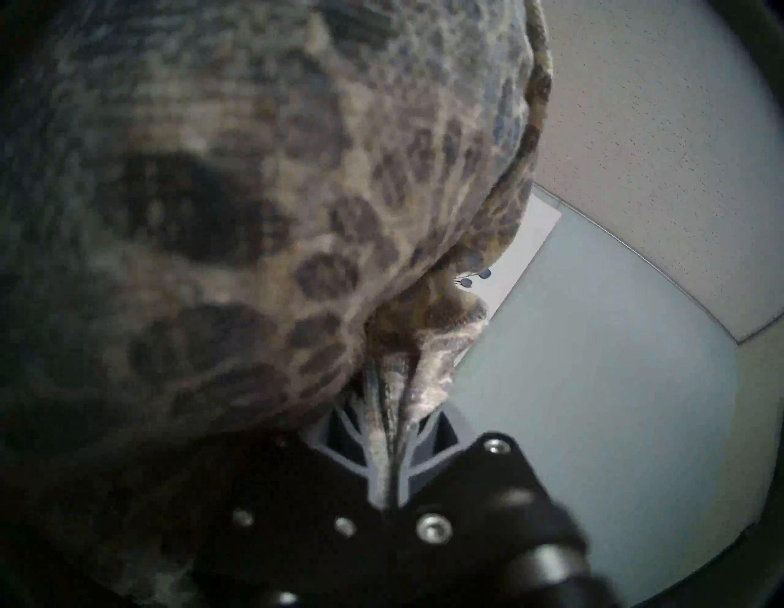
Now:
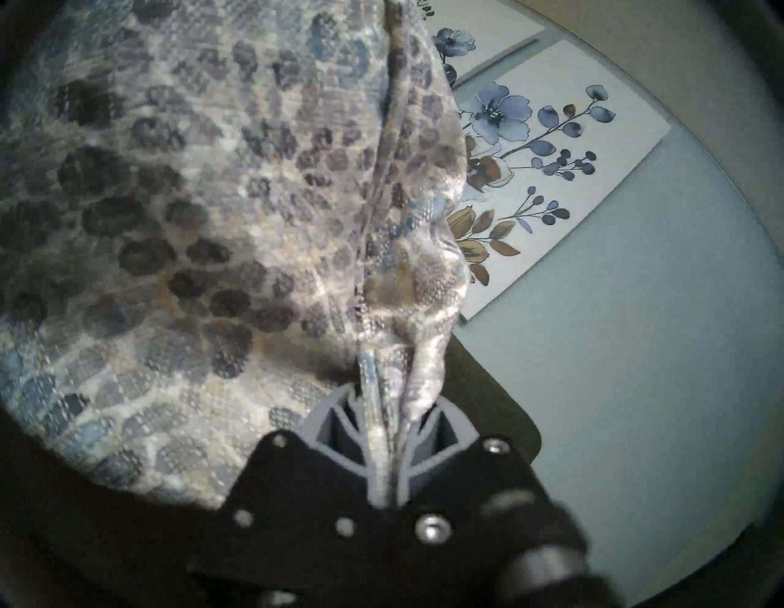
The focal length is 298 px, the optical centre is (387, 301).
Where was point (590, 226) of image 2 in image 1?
[495, 329]
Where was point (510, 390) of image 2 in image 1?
hidden
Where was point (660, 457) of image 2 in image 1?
[616, 545]
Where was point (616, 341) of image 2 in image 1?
[544, 444]
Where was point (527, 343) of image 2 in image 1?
hidden
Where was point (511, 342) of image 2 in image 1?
hidden
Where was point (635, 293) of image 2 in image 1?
[552, 389]
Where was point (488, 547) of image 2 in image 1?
on the gripper
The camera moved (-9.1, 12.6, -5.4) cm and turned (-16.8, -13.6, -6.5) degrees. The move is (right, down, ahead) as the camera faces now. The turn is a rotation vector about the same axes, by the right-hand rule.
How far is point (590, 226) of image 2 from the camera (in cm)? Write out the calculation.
Match in image 1: (495, 329)
Lens distortion: too large to triangulate
Depth by eye ≈ 92.3 cm
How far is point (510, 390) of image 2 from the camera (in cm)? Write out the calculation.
Match in image 1: hidden, so can't triangulate
Depth by eye ≈ 86.9 cm
